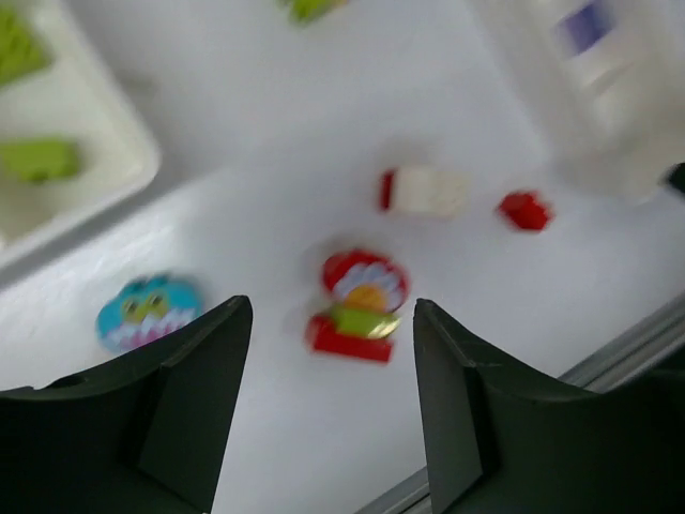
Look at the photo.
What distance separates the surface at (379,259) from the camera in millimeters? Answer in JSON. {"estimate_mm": 304}
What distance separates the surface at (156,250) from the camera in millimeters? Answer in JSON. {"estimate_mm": 289}
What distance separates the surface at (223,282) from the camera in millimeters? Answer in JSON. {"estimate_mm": 305}
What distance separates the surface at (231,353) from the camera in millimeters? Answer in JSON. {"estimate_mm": 125}
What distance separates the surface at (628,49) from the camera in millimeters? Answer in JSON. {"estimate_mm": 367}
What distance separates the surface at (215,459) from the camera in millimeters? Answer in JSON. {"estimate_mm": 111}
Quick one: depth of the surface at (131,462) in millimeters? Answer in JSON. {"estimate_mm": 69}
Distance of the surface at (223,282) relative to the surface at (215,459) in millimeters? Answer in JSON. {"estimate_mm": 205}
